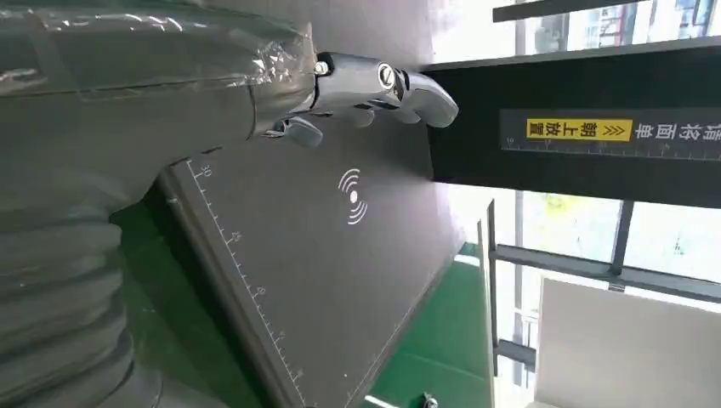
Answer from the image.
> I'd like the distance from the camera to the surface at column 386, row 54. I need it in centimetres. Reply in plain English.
From where the picture was taken, the surface at column 386, row 54 is about 30.4 centimetres away.
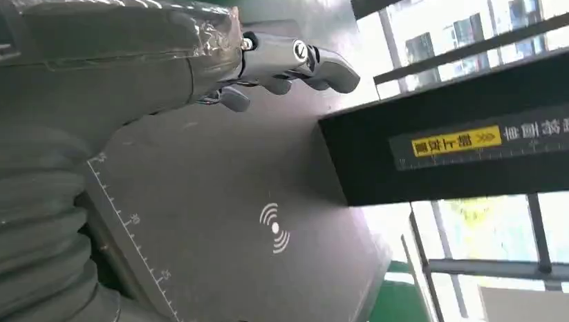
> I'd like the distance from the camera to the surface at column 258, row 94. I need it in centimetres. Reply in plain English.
From where the picture was taken, the surface at column 258, row 94 is about 28.3 centimetres away.
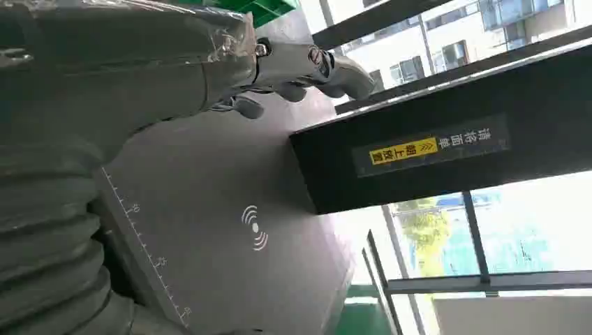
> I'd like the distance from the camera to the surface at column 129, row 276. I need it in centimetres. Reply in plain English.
From where the picture was taken, the surface at column 129, row 276 is about 18.3 centimetres away.
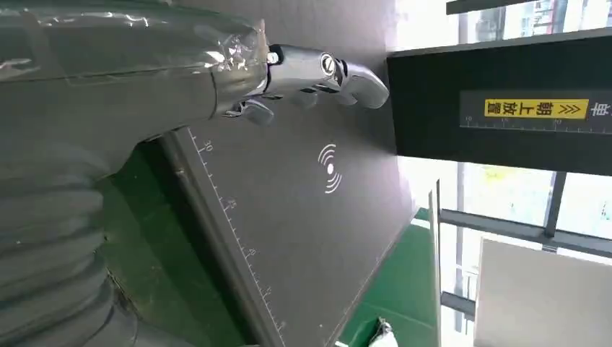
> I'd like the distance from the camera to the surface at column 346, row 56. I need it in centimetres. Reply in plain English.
From where the picture was taken, the surface at column 346, row 56 is about 27.9 centimetres away.
